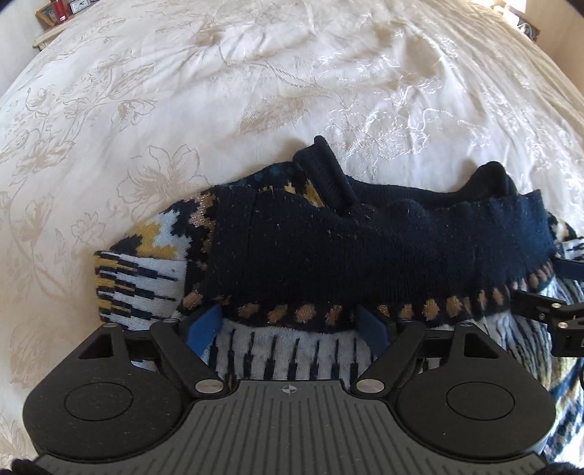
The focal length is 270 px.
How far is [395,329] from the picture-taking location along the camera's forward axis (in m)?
0.096

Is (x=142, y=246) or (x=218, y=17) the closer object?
(x=142, y=246)

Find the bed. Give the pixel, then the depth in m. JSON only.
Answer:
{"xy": [219, 91], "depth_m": 0.200}

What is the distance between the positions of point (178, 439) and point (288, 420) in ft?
0.079

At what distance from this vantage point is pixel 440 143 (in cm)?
19.5

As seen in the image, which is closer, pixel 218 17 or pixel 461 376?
pixel 461 376

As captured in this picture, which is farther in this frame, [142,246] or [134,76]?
[134,76]

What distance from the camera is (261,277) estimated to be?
135 millimetres

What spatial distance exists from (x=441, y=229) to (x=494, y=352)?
104 millimetres

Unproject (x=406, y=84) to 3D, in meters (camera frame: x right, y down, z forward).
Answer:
(0.120, -0.163, 0.226)

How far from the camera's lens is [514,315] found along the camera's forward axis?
0.434ft

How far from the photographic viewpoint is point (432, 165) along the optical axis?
187 mm

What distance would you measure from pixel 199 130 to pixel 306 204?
0.102 meters

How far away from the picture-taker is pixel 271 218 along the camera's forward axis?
14.4 cm

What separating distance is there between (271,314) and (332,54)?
272mm

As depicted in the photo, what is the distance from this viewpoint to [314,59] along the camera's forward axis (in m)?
0.234

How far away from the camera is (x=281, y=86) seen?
0.207 metres

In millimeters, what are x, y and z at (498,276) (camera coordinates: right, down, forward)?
(139, 22, 140)
